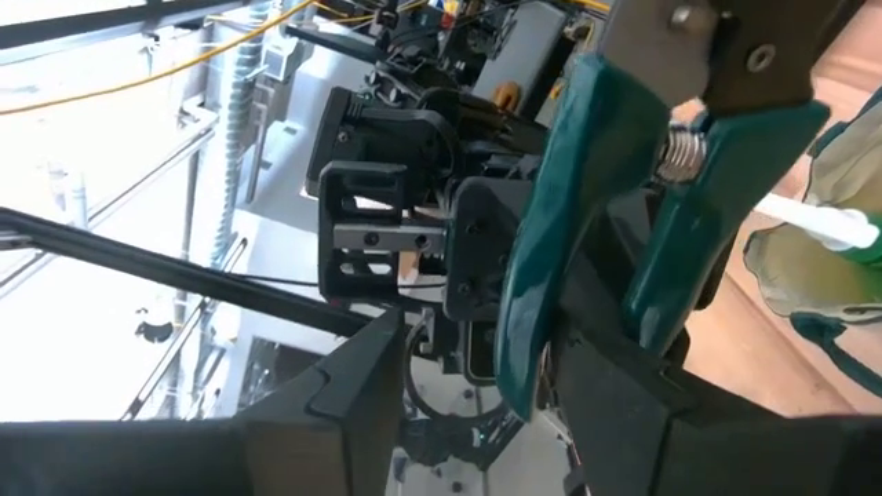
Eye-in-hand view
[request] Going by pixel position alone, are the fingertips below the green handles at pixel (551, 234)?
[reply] Yes.
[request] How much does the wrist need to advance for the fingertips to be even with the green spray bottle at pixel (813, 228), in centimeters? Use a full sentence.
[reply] The gripper's remaining advance to be level with the green spray bottle at pixel (813, 228) is 15.9cm.
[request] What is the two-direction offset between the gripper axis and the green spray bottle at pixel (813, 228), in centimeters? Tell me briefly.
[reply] Go 21.6cm to the right and 2.5cm down.
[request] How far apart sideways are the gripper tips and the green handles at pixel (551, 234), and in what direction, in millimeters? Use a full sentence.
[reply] The left-right offset of the green handles at pixel (551, 234) with respect to the end effector is 15mm to the right.
